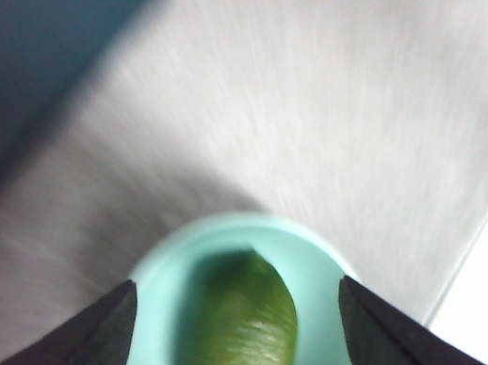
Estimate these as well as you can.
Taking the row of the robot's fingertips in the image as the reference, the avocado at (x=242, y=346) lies below it.
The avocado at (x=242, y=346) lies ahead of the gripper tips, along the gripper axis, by 4.4 centimeters.
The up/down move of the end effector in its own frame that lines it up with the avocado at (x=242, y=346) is 5.8 centimeters down.
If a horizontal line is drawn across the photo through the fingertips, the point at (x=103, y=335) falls below it.
